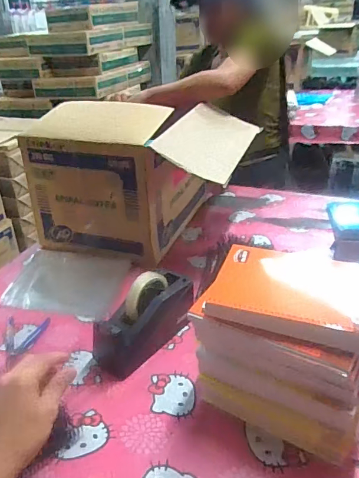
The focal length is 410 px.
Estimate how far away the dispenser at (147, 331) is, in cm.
72.5
